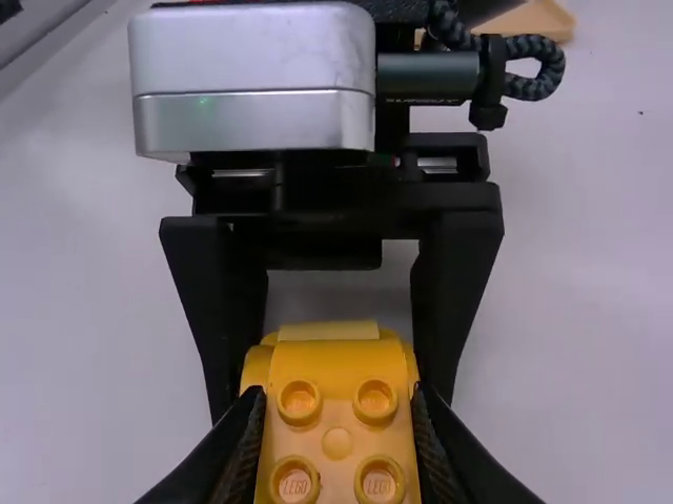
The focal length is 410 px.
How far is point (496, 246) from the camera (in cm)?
12.0
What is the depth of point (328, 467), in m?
0.083
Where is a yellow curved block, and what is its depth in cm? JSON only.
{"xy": [337, 421], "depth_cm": 8.8}
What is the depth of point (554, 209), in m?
0.225
